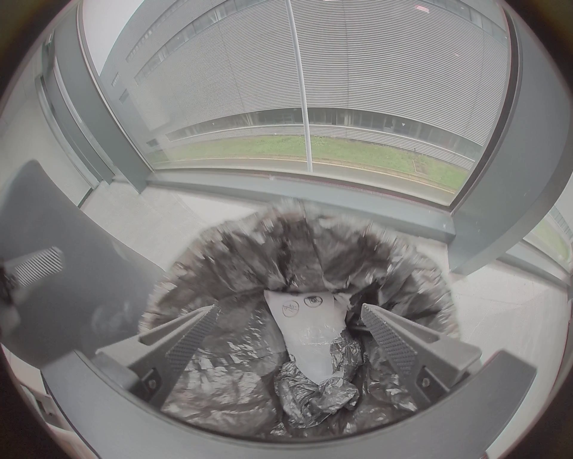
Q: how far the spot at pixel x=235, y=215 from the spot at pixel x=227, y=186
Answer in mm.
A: approx. 102 millimeters
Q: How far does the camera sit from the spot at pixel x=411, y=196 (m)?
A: approx. 0.331 meters
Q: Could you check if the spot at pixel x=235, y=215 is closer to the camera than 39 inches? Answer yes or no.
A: yes
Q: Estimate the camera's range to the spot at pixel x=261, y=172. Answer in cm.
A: approx. 47.5 centimeters
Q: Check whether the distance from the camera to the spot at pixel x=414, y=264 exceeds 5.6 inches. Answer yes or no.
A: no
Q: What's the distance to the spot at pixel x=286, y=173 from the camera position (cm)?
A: approx. 44.8 centimeters
